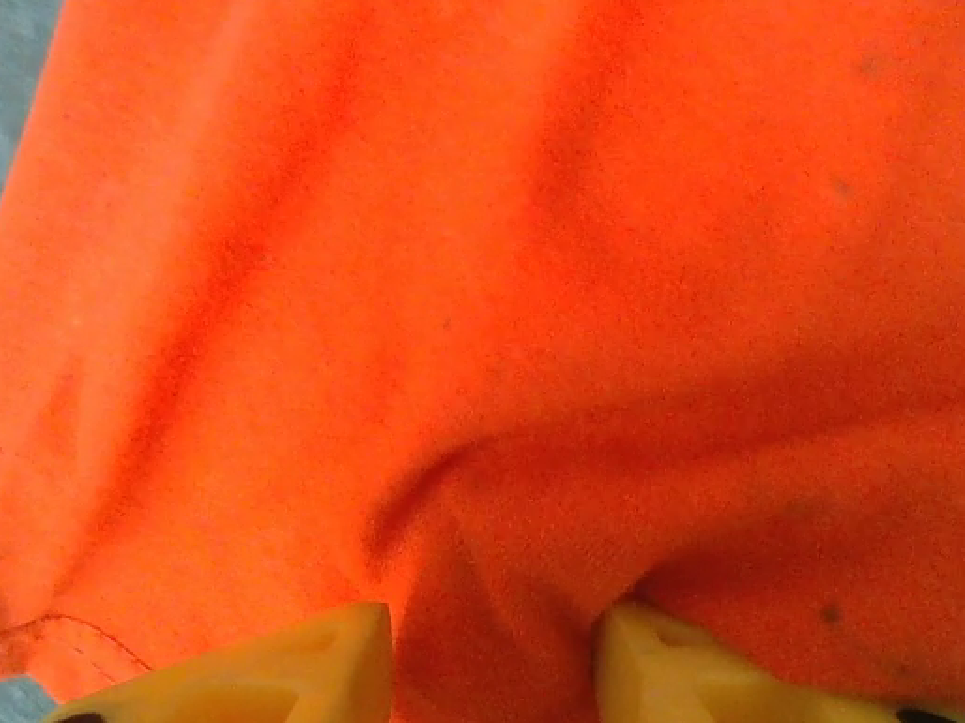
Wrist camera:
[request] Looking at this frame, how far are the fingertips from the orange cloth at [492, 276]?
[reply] approx 46 millimetres
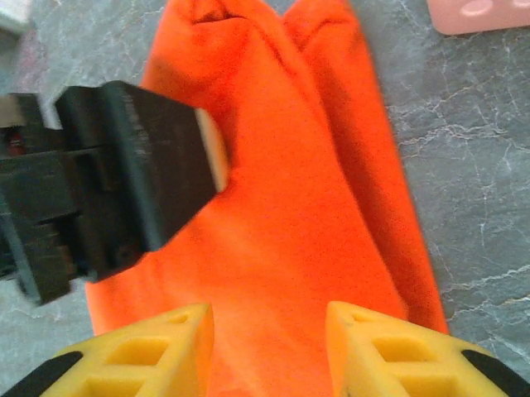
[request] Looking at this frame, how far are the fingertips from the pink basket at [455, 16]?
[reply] approx 126 millimetres
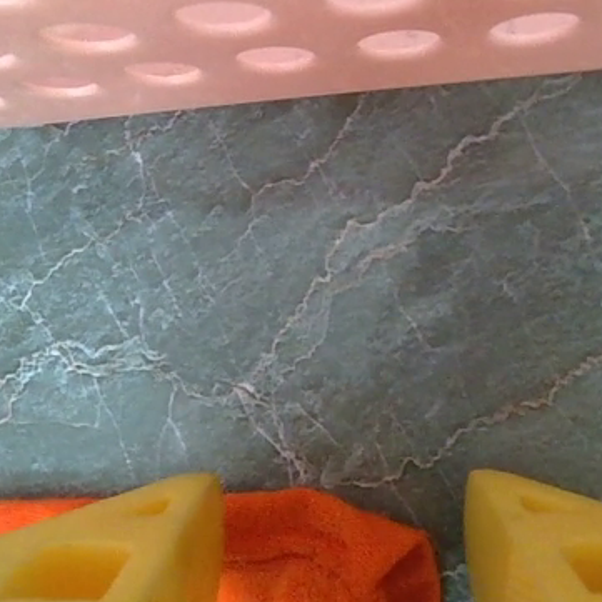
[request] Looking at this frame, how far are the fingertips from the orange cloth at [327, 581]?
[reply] approx 13 millimetres
